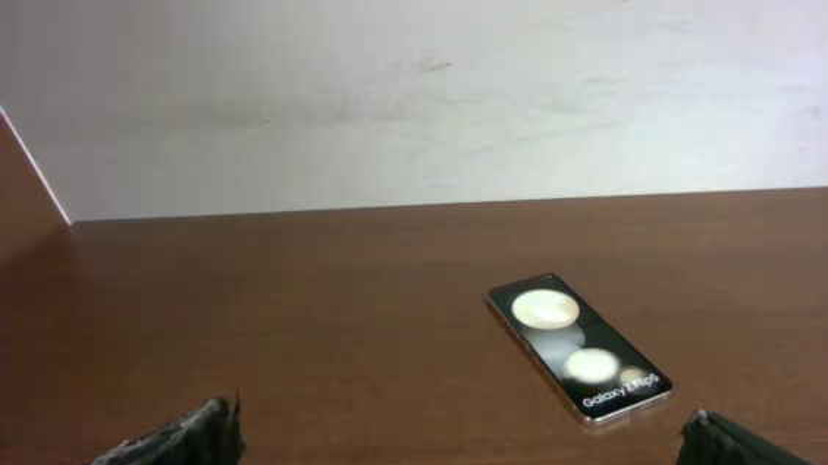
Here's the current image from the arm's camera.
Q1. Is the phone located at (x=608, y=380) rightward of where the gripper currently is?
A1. Yes.

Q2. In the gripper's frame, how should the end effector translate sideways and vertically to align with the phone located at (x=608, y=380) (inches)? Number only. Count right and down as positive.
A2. (3.9, 5.9)

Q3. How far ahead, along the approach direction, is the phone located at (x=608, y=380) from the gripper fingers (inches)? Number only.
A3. 7.8

